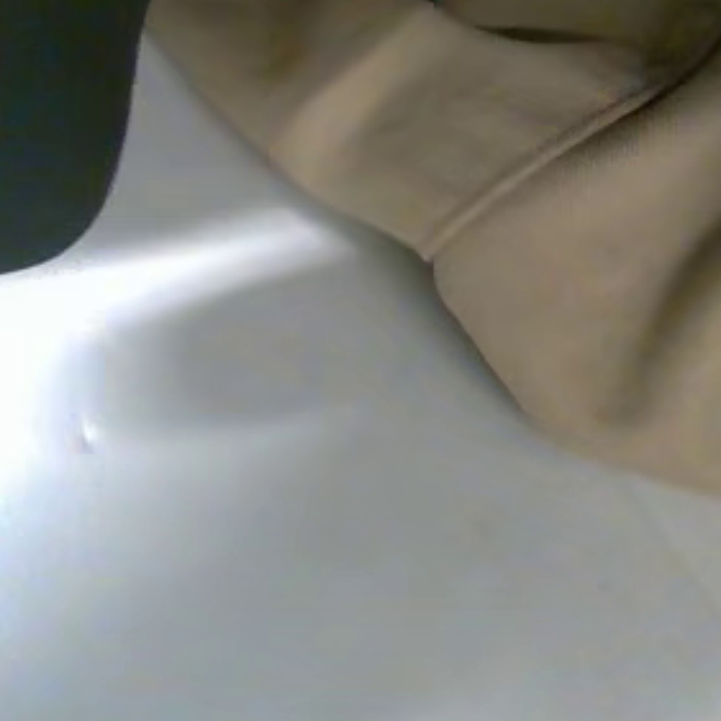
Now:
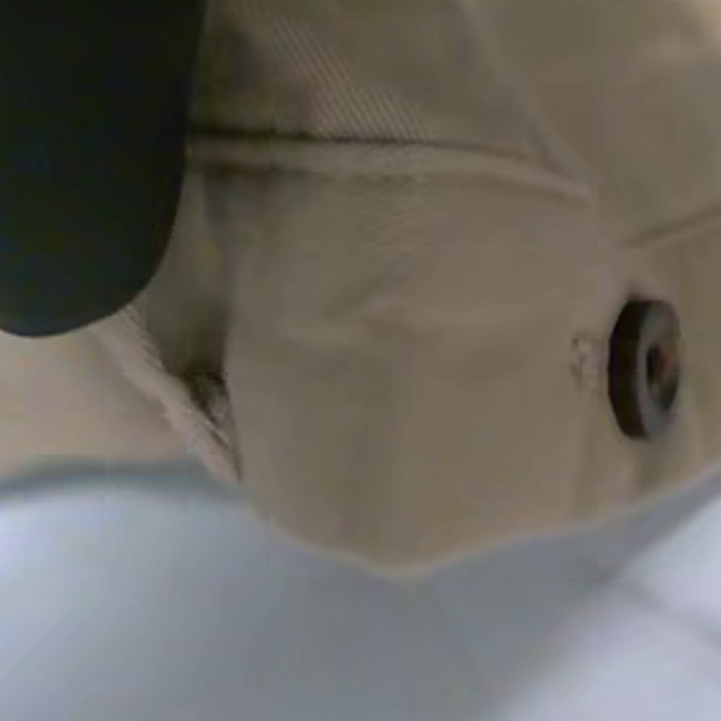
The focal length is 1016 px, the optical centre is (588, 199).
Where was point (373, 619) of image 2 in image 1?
[618, 546]
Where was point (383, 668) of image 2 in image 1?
[631, 587]
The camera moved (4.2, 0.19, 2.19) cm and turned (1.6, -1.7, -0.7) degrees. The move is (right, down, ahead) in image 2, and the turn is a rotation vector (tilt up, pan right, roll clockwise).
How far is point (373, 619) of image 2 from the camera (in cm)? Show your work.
Match in image 1: (618, 546)
Lens distortion: small
Without the rotation = (618, 546) rotated by (-1.6, 1.7, 0.7) degrees = (644, 579)
Shift in x = 644 - 373 = 271 px
Pixels from centre = 644 - 588 = 56 px
Depth = (focal length * move right - pixels from centre * move ahead) / shift = (1016 * 4.2 - 56 * 2.19) / 271 = (4267.2 - 122.64) / 271 = 4144.56 / 271 = 15.3 cm
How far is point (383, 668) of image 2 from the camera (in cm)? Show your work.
Match in image 1: (631, 587)
Lens distortion: small
Without the rotation = (631, 587) rotated by (-1.6, 1.7, 0.7) degrees = (657, 621)
Shift in x = 657 - 383 = 274 px
Pixels from centre = 657 - 588 = 69 px
Depth = (focal length * move right - pixels from centre * move ahead) / shift = (1016 * 4.2 - 69 * 2.19) / 274 = (4267.2 - 151.11) / 274 = 4116.09 / 274 = 15.0 cm
